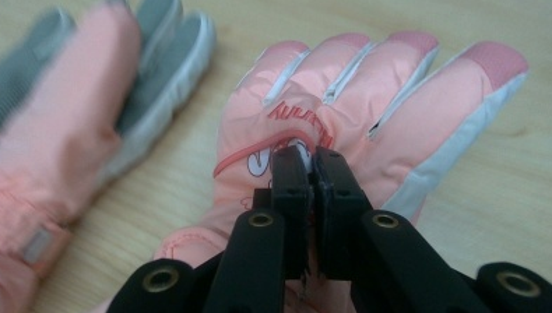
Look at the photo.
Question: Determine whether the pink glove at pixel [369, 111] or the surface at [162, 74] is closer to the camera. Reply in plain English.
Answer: Of the pink glove at pixel [369, 111] and the surface at [162, 74], the camera is closer to the pink glove at pixel [369, 111].

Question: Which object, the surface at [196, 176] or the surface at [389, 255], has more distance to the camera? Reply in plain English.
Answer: Of the pair the surface at [196, 176] and the surface at [389, 255], the one farther out is the surface at [196, 176].

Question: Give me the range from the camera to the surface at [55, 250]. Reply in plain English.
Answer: From the lens, the surface at [55, 250] is about 130 millimetres away.

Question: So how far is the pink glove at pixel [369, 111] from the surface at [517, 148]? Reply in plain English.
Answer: The pink glove at pixel [369, 111] and the surface at [517, 148] sit about 124 millimetres from each other.

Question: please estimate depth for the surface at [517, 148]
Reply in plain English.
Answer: The range from the camera to the surface at [517, 148] is 186 millimetres.

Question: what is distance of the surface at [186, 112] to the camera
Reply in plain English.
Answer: The camera sees the surface at [186, 112] at a depth of 186 millimetres.

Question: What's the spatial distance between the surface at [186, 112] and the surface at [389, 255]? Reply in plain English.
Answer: The straight-line distance between the surface at [186, 112] and the surface at [389, 255] is 155 millimetres.

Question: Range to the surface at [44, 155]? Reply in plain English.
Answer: The distance between the camera and the surface at [44, 155] comes out to 122 millimetres.

